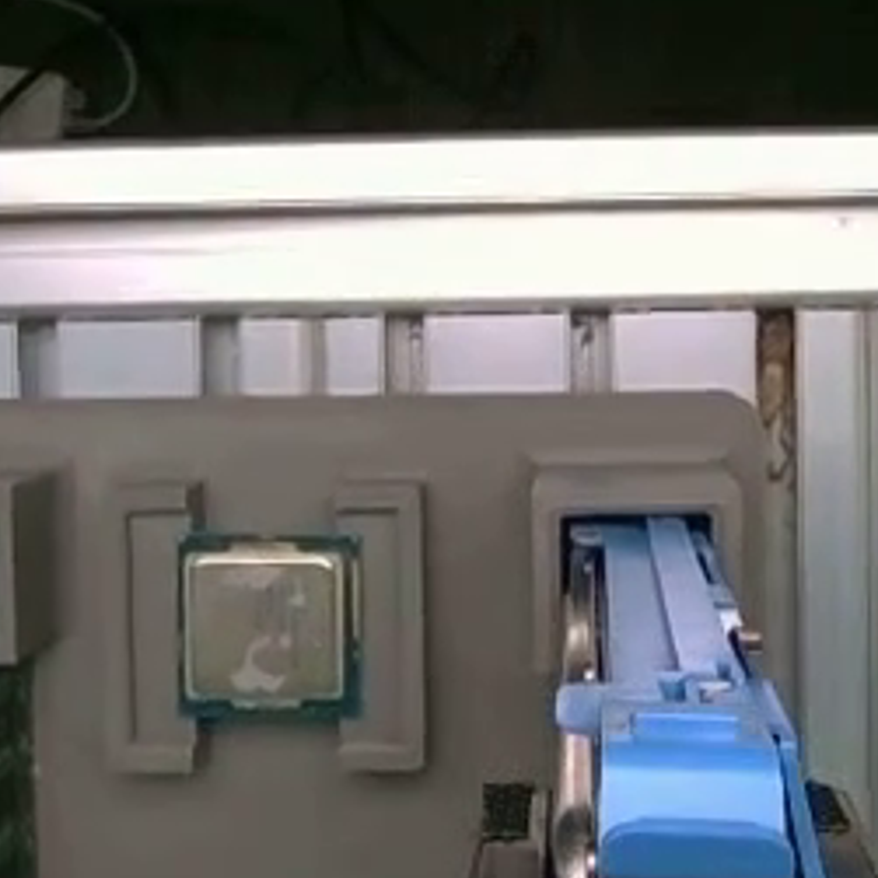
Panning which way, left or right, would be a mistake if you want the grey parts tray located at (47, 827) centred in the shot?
Right.
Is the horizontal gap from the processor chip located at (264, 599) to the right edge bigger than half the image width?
Yes.
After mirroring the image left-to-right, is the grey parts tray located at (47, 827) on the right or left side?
Right.
